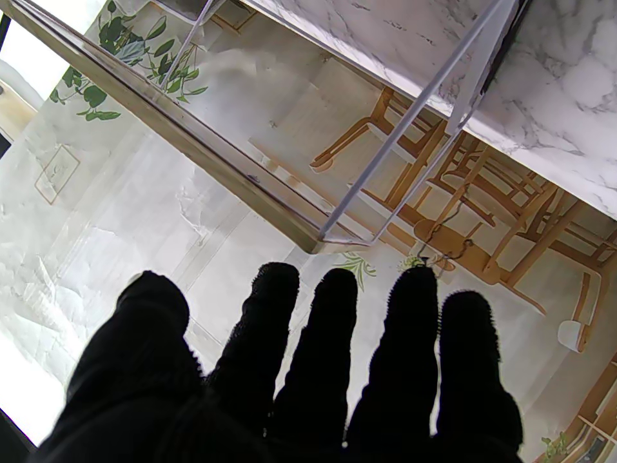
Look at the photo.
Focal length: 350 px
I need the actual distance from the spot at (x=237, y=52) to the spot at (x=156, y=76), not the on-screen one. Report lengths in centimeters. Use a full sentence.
From the spot at (x=237, y=52) to the spot at (x=156, y=76) it is 20.2 centimeters.
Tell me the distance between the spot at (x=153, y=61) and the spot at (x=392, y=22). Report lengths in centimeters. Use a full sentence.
The Euclidean distance from the spot at (x=153, y=61) to the spot at (x=392, y=22) measures 69.5 centimeters.
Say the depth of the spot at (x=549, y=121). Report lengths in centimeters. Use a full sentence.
In camera coordinates, the spot at (x=549, y=121) has a depth of 31.2 centimeters.
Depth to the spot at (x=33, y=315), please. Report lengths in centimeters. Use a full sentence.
The spot at (x=33, y=315) is at a depth of 79.2 centimeters.
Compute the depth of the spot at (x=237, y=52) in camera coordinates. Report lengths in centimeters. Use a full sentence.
The scene depth at the spot at (x=237, y=52) is 78.3 centimeters.
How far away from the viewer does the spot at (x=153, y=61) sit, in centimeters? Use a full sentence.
The scene depth at the spot at (x=153, y=61) is 82.4 centimeters.
